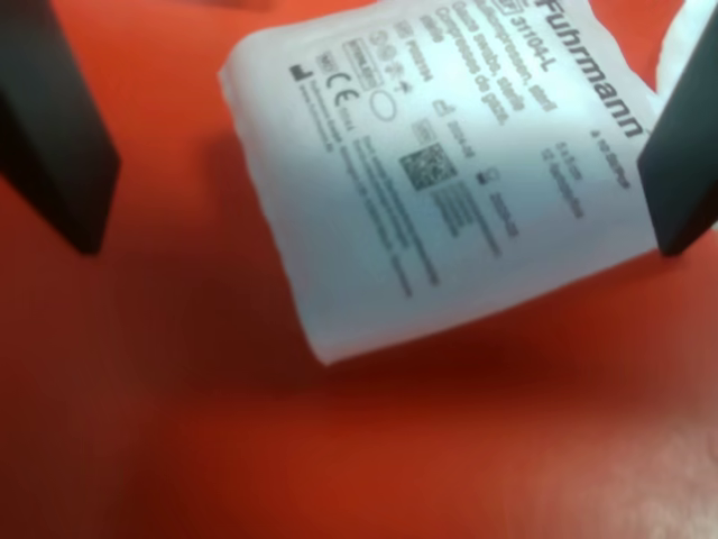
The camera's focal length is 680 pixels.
If I'm looking through this camera, how far away is the spot at pixel column 322, row 176? No need to be exact. Write numbers in words.
Answer: thirteen centimetres
What depth would a depth sensor at the camera report for the spot at pixel column 385, row 208? No need to be exact. Write numbers in words.
Answer: twelve centimetres
What's the length of the vector from the spot at pixel column 574, row 401 to the spot at pixel column 385, row 208? No need to be exact. Write numbers in words.
Answer: five centimetres
i need the depth for the spot at pixel column 407, row 39
No need to be exact. Write numbers in words.
Answer: fourteen centimetres
